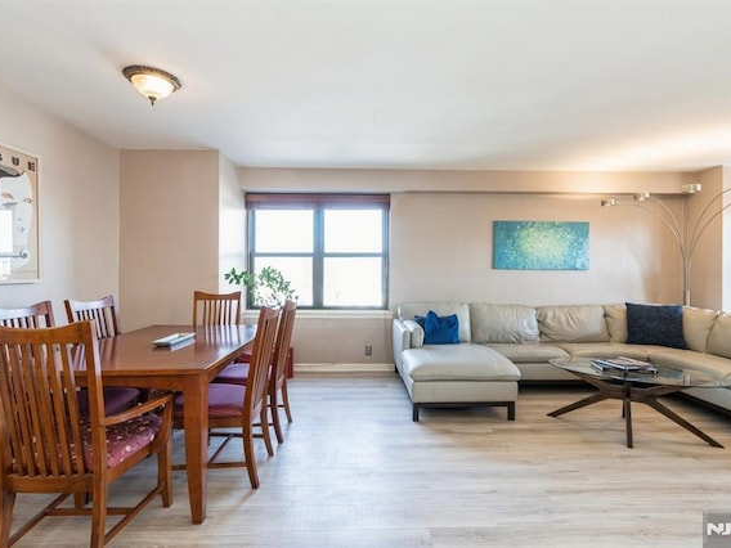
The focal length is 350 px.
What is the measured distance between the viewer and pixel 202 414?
66.3 inches

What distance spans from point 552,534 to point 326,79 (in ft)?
8.88

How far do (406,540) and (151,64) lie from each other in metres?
2.82

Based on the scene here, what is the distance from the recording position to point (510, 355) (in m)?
3.43

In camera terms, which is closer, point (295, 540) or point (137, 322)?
point (295, 540)

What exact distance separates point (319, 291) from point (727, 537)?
375 cm

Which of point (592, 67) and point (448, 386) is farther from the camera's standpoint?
point (448, 386)

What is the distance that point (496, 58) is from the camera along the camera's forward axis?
6.38 feet

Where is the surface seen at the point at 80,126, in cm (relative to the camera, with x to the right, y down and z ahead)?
(-243, -126, 307)

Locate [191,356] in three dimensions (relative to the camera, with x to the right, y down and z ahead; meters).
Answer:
(-0.92, 0.44, 1.89)

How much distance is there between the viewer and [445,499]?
1.85m

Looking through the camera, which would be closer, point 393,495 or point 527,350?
point 393,495

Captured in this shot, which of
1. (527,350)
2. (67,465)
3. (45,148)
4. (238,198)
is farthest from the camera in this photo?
(238,198)

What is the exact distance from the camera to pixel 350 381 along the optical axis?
12.5 feet

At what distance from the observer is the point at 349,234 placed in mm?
4428

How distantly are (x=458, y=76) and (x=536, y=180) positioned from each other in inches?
97.3

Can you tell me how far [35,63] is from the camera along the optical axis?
2.09 meters

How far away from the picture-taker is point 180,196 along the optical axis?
363cm

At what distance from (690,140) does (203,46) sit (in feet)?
13.0

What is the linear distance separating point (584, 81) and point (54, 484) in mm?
3367

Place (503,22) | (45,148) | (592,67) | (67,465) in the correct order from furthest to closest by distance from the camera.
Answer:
(45,148) > (592,67) > (503,22) > (67,465)

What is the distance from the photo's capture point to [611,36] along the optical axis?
5.76ft

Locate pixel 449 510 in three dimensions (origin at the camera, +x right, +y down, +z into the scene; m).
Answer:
(0.43, 1.19, 1.77)
